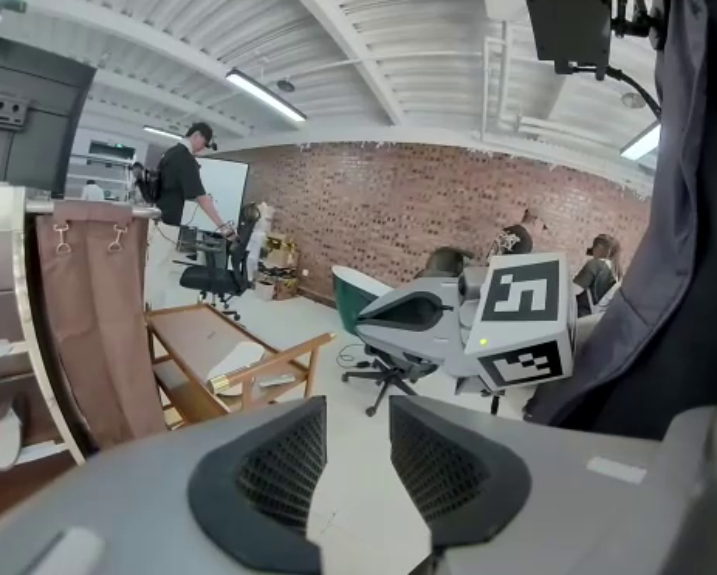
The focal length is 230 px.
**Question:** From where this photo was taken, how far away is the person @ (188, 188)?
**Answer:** roughly 149 cm

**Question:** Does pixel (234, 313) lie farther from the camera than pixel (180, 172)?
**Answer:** yes

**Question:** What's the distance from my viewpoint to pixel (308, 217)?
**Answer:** roughly 367 cm

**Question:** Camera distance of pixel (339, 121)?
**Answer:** roughly 340 cm

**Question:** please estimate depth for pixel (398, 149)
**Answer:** roughly 305 cm

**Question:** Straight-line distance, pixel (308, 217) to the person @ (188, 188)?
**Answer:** roughly 227 cm

